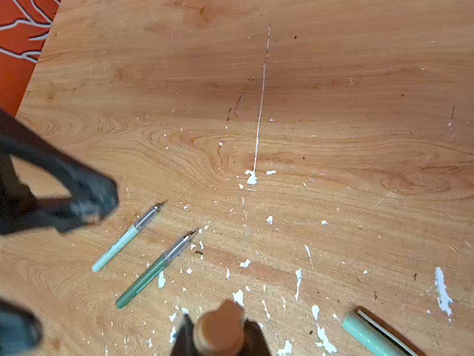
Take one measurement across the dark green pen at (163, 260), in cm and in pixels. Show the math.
Physical size ≈ 12.2 cm
Endpoints: (117, 306), (195, 229)
Size in the image = √((195 - 117)² + (306 - 229)²) = 110 px
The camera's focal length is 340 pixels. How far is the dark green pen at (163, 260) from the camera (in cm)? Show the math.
Depth = focal length × physical size / size in the image = 340 × 12.2 / 110 = 37.7 cm
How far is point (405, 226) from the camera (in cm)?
25.8
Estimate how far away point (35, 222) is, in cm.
17.6
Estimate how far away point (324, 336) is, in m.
0.264
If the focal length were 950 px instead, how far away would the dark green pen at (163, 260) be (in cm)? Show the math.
Depth = focal length × physical size / size in the image = 950 × 12.2 / 110 = 105.4 cm
